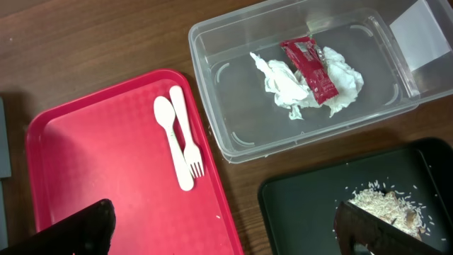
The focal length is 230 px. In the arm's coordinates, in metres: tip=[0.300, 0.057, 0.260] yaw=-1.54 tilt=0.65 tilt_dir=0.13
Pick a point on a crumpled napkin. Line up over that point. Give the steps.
Crumpled napkin: at (283, 81)
Spot straight below the gripper: (237, 186)
Gap right in the image ≈ 0.070 m
Gap up in the image ≈ 0.154 m
Image right, in the arm's axes = (cos(yaw), sin(yaw)) = (cos(-1.54), sin(-1.54)) = (0.031, -1.000)
Image up, in the arm's axes = (-sin(yaw), cos(yaw)) = (1.000, 0.031)
Move = gap right × image right + gap up × image up = 0.070 × (0.031, -1.000) + 0.154 × (1.000, 0.031) = (0.156, -0.065) m
New position = tip + move = (0.300, 0.057) + (0.156, -0.065) = (0.456, -0.008) m
Distance to move = √(0.156² + (-0.065)²) = 0.169 m
Lined up before the move (within 0.02 m)? 0.169 ≥ 0.02, so no
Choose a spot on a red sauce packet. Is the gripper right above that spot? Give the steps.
Red sauce packet: at (309, 67)
Spot straight below the gripper: (237, 186)
Gap right in the image ≈ 0.108 m
Gap up in the image ≈ 0.174 m
Image right, in the arm's axes = (cos(yaw), sin(yaw)) = (cos(-1.54), sin(-1.54)) = (0.031, -1.000)
Image up, in the arm's axes = (-sin(yaw), cos(yaw)) = (1.000, 0.031)
Move = gap right × image right + gap up × image up = 0.108 × (0.031, -1.000) + 0.174 × (1.000, 0.031) = (0.177, -0.103) m
New position = tip + move = (0.300, 0.057) + (0.177, -0.103) = (0.477, -0.046) m
Distance to move = √(0.177² + (-0.103)²) = 0.205 m
Lined up (within 0.02 m)? 0.205 ≥ 0.02, so no
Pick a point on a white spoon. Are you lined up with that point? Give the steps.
White spoon: at (170, 134)
Spot straight below the gripper: (237, 186)
Gap right in the image ≈ -0.106 m
Gap up in the image ≈ 0.079 m
Image right, in the arm's axes = (cos(yaw), sin(yaw)) = (cos(-1.54), sin(-1.54)) = (0.031, -1.000)
Image up, in the arm's axes = (-sin(yaw), cos(yaw)) = (1.000, 0.031)
Move = gap right × image right + gap up × image up = -0.106 × (0.031, -1.000) + 0.079 × (1.000, 0.031) = (0.076, 0.108) m
New position = tip + move = (0.300, 0.057) + (0.076, 0.108) = (0.376, 0.165) m
Distance to move = √(0.076² + 0.108²) = 0.132 m
Lined up (within 0.02 m)? 0.132 ≥ 0.02, so no
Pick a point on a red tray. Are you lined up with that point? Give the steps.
Red tray: at (93, 163)
Spot straight below the gripper: (237, 186)
Gap right in the image ≈ -0.243 m
Gap up in the image ≈ 0.034 m
Image right, in the arm's axes = (cos(yaw), sin(yaw)) = (cos(-1.54), sin(-1.54)) = (0.031, -1.000)
Image up, in the arm's axes = (-sin(yaw), cos(yaw)) = (1.000, 0.031)
Move = gap right × image right + gap up × image up = -0.243 × (0.031, -1.000) + 0.034 × (1.000, 0.031) = (0.026, 0.244) m
New position = tip + move = (0.300, 0.057) + (0.026, 0.244) = (0.326, 0.301) m
Distance to move = √(0.026² + 0.244²) = 0.245 m
Lined up (within 0.02 m)? 0.245 ≥ 0.02, so no
